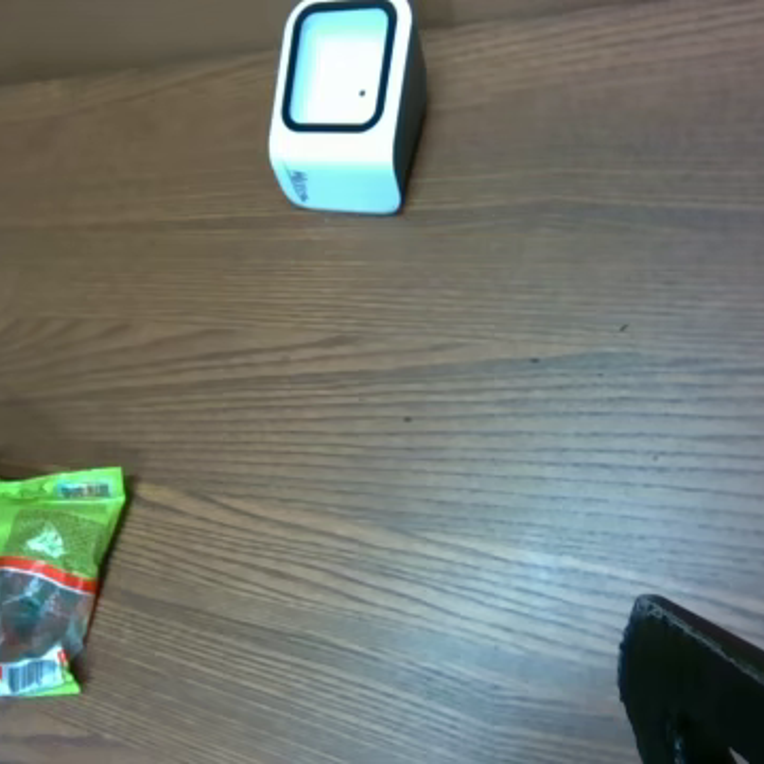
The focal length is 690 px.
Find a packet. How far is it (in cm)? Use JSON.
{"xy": [28, 527], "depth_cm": 47.0}
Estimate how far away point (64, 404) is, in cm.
54.1
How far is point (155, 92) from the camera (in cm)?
61.9
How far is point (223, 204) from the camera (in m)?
0.545
